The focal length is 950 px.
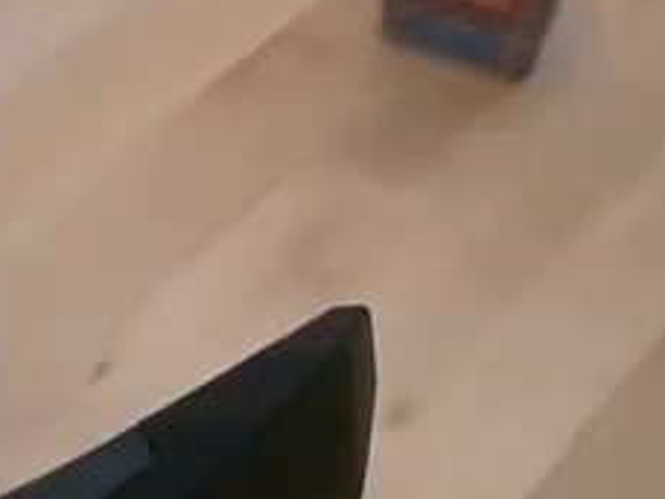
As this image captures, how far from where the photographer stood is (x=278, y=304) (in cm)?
34.0

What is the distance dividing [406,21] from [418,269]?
9.4 cm

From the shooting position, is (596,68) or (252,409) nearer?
(252,409)

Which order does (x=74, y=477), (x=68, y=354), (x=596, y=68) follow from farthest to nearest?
(x=596, y=68) → (x=68, y=354) → (x=74, y=477)

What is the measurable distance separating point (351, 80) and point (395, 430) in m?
0.14

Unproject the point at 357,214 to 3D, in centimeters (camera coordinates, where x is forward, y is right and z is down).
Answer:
(35.1, 1.0, -1.3)

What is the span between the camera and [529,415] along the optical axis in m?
0.33

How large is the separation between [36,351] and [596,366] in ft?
0.62

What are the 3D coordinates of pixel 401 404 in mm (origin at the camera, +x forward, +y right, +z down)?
(329, 25, 53)

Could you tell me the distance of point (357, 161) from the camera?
0.36 meters

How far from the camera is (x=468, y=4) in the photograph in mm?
332

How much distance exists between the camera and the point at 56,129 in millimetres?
362

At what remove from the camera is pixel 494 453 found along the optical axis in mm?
323

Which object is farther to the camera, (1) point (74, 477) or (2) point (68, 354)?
(2) point (68, 354)

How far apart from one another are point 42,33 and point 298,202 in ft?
0.38

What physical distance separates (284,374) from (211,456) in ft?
0.05

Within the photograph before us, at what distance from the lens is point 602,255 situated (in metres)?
0.34

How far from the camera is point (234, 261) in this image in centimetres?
34.6

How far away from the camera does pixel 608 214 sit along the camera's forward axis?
35.0 cm

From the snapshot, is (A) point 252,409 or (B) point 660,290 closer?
(A) point 252,409

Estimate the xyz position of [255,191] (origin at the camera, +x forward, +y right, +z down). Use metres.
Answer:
(0.355, -0.026, -0.021)

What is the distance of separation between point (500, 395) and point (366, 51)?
144mm

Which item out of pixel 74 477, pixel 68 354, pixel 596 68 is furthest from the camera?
pixel 596 68
